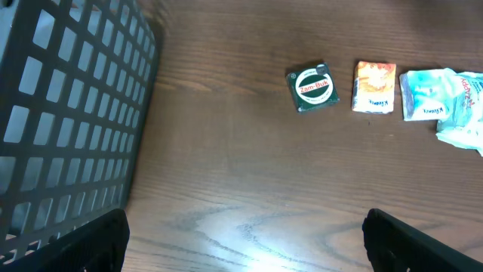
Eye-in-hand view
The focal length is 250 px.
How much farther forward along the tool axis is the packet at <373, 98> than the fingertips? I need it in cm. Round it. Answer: 28 centimeters
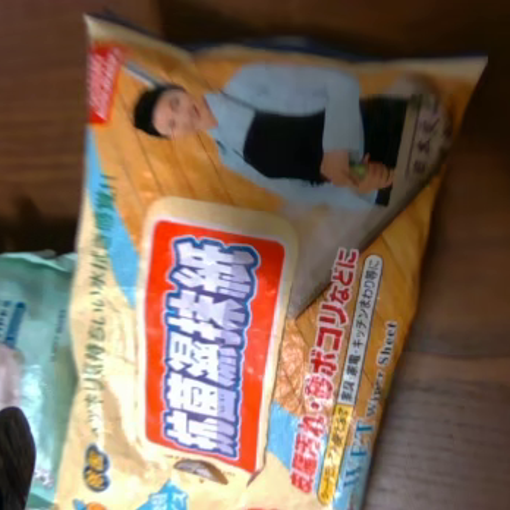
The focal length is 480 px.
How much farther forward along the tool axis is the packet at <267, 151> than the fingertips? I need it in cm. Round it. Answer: 7 centimeters
